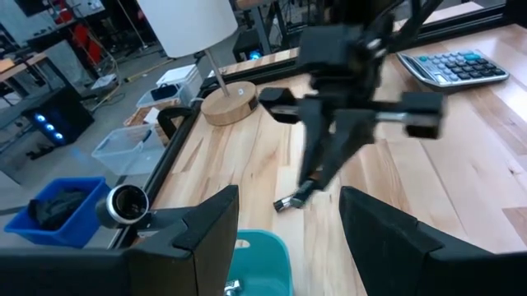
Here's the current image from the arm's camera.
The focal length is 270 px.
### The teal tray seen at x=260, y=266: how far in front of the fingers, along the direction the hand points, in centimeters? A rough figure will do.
14 cm.

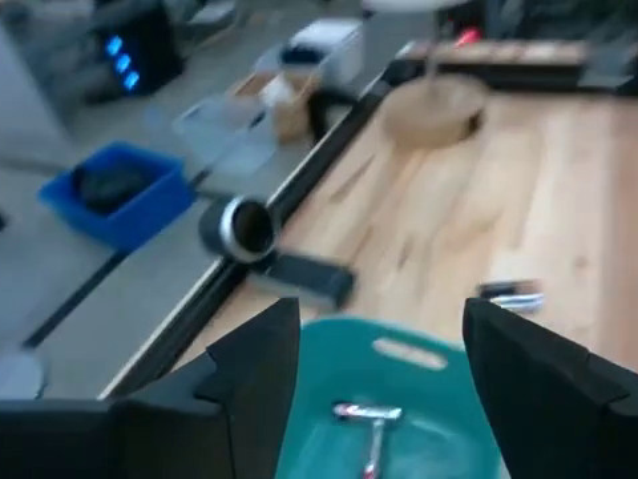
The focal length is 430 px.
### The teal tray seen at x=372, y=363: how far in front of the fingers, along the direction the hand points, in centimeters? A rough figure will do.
15 cm.

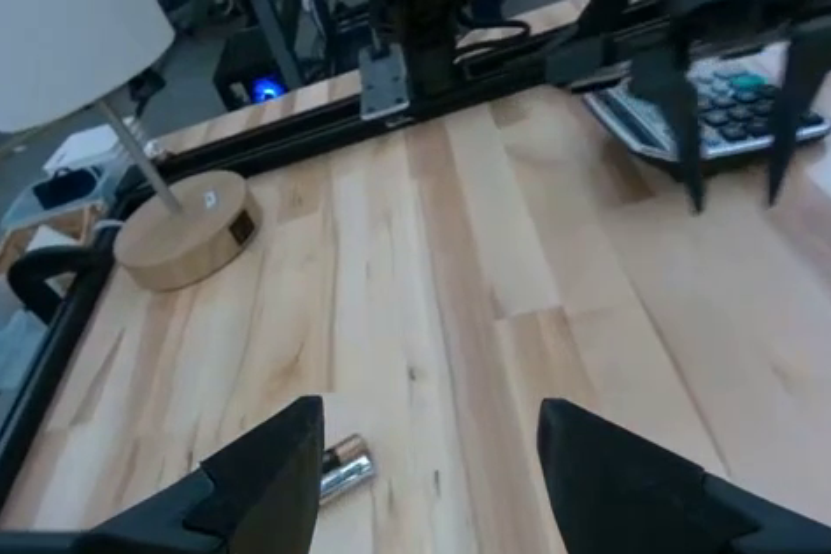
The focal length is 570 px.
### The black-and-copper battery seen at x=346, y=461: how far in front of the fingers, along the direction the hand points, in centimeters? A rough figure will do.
18 cm.

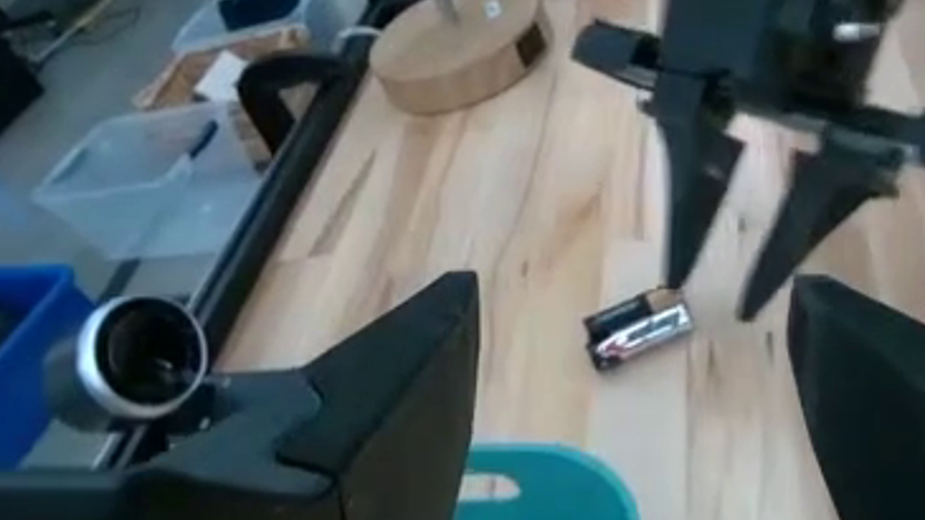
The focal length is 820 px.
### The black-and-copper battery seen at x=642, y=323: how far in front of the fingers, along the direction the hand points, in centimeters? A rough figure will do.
23 cm.

